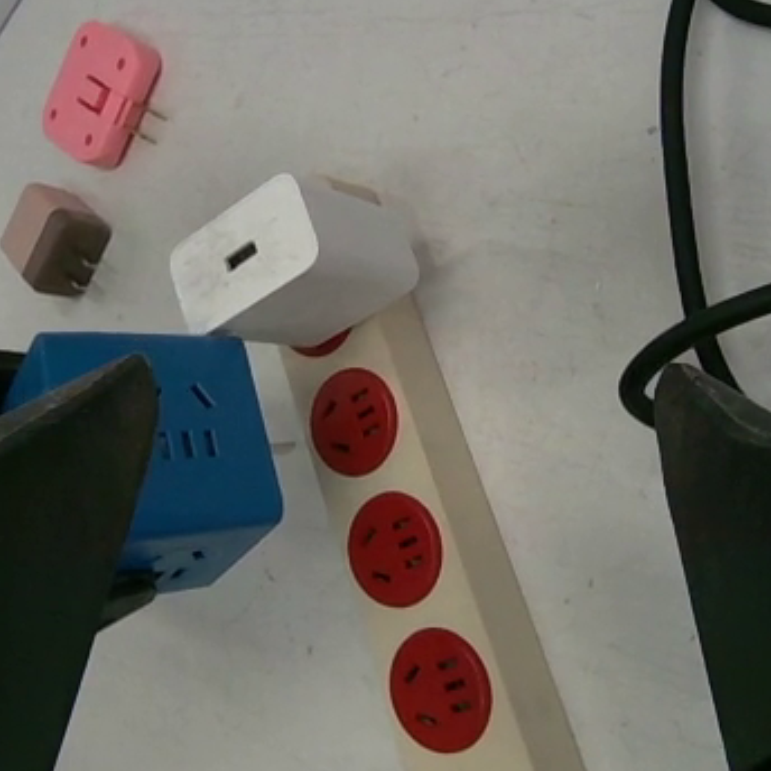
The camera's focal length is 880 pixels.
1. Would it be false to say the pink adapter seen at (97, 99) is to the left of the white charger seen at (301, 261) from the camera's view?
no
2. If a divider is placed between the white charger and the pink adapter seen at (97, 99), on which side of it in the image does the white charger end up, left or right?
right
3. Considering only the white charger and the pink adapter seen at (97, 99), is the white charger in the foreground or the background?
the foreground
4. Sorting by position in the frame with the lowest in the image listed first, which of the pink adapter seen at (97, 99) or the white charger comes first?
the white charger
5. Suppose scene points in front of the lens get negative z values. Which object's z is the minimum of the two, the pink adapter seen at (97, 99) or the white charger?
the pink adapter
